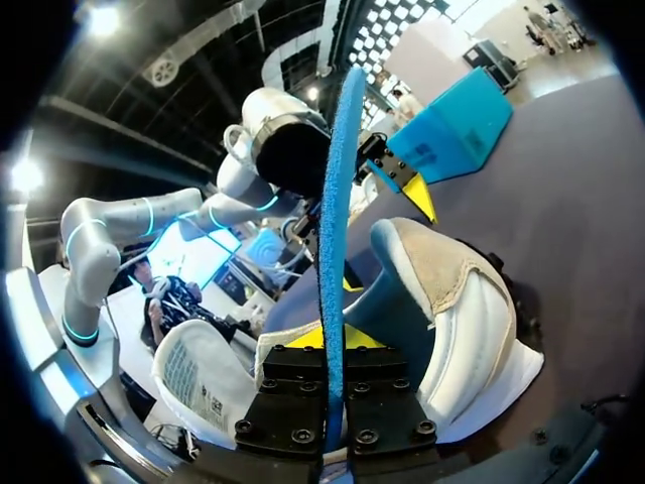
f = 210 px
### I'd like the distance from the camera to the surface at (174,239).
1.48 m.

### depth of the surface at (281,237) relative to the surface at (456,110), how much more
2.84 m.

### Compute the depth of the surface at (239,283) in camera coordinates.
4.62 m.

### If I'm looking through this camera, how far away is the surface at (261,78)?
4.13 m.

